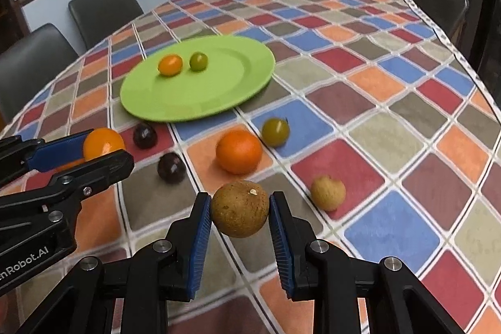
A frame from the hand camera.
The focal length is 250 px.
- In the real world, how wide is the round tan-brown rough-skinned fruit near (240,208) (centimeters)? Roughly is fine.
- 3 centimeters wide.
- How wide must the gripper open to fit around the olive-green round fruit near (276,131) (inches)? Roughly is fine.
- I'd put it at 1 inch.
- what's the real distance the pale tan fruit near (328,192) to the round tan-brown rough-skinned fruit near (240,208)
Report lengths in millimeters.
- About 94 millimeters apart.
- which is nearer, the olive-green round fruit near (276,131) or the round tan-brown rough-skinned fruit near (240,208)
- The round tan-brown rough-skinned fruit is nearer.
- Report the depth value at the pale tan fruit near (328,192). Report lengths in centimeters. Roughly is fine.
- Roughly 17 centimeters.
